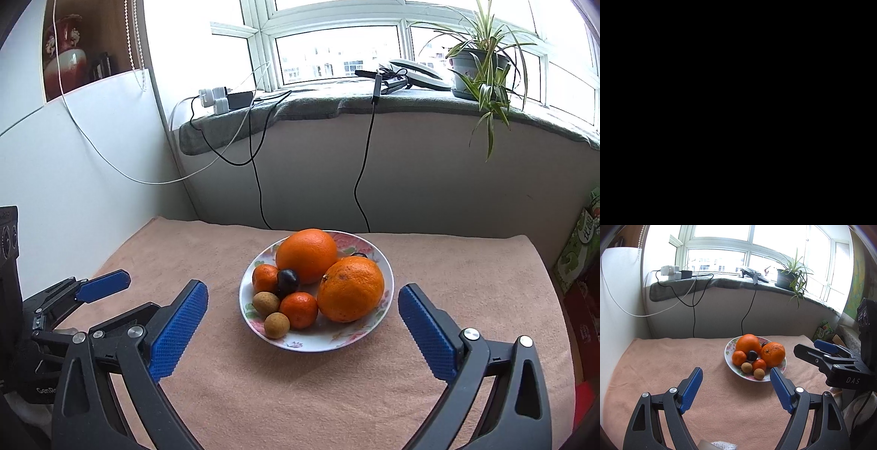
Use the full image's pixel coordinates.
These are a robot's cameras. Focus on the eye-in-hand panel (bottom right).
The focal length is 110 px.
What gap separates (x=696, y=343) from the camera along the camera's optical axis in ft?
1.120

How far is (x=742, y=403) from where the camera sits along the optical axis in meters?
0.203

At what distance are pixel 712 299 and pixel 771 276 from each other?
1.037 metres

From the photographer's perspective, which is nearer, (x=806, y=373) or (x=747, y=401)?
(x=747, y=401)

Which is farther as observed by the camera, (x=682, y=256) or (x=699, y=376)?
(x=682, y=256)

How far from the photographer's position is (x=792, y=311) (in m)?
0.561

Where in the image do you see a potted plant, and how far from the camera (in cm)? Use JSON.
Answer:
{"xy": [790, 275], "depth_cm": 43.8}

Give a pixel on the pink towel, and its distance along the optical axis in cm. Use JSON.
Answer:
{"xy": [669, 363], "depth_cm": 25.5}

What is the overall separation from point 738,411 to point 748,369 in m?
0.099

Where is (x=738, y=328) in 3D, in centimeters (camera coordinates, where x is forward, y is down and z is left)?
(53.6, -5.8, -1.0)

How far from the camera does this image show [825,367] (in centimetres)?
7.7

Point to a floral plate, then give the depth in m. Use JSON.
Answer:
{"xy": [782, 366], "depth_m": 0.270}

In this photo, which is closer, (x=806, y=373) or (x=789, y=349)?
(x=806, y=373)

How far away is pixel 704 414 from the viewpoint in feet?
0.553

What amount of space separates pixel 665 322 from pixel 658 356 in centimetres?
24.0

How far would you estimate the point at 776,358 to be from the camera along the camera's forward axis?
25.4cm

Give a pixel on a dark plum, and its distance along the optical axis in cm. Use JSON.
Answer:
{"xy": [752, 355], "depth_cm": 25.6}

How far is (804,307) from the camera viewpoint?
56.2 centimetres

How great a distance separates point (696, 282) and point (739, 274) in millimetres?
858

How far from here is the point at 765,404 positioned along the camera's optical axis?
0.661 feet

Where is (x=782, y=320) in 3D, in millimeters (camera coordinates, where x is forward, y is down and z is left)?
(583, -114, -274)
